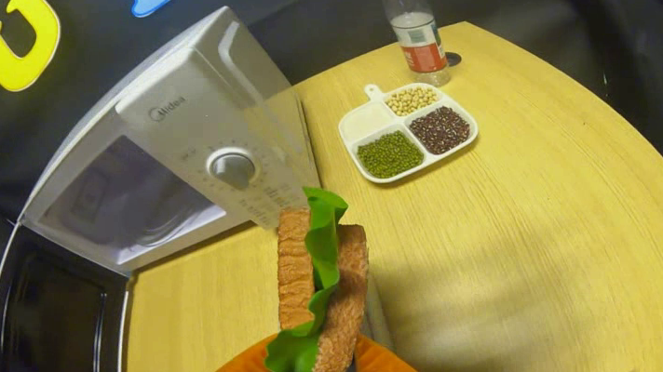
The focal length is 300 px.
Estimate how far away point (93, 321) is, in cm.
37.6
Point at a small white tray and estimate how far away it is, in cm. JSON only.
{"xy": [371, 119], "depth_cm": 37.7}
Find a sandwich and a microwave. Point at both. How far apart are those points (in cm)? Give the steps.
Sandwich: at (321, 245), depth ≈ 11.2 cm
Microwave: at (181, 161), depth ≈ 24.9 cm
Gap in the image plane ≈ 13.8 cm
Depth gap = 24.9 - 11.2 = 13.7 cm
Total distance = √(gap in the image plane² + depth gap²) = √(13.8² + 13.7²) = 19.4 cm
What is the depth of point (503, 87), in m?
0.31
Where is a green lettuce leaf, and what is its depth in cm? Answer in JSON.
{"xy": [292, 350], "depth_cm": 10.7}
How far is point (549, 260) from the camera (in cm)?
19.7
